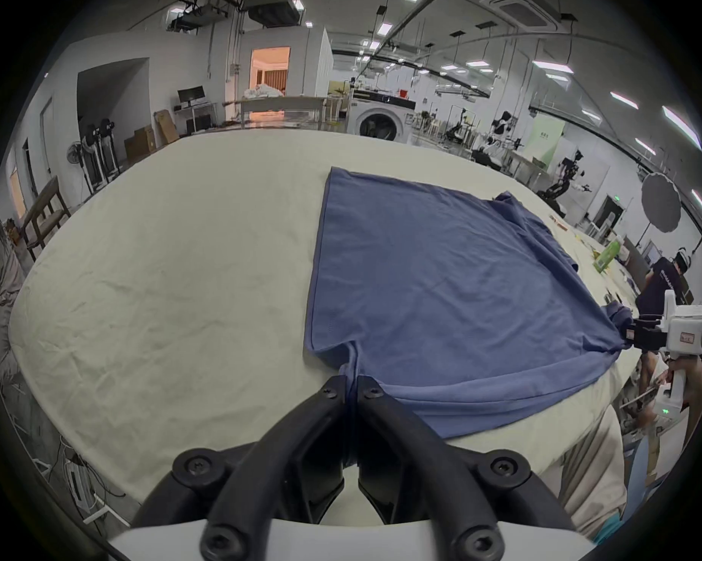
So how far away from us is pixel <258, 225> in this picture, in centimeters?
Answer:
Depth: 27.1 centimeters.
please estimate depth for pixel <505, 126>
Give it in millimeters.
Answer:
Depth: 2957 millimeters.
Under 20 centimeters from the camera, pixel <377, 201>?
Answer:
no
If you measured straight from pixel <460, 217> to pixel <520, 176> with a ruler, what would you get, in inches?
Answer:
~251.5 inches
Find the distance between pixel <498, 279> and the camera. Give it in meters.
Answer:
0.231 meters.
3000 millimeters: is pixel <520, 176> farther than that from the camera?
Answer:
yes
